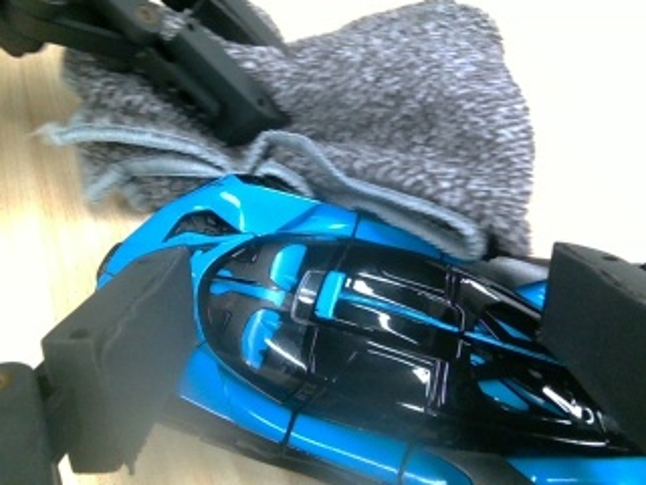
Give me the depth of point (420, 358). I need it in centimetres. Depth: 9.2 cm.
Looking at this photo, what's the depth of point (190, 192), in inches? Its depth is about 5.0 in.
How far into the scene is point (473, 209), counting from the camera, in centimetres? 10.9 cm, roughly.
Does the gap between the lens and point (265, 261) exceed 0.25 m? No
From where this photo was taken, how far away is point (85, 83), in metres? Somewhere near 0.123 m.
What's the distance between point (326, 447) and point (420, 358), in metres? It comes to 0.027 m.
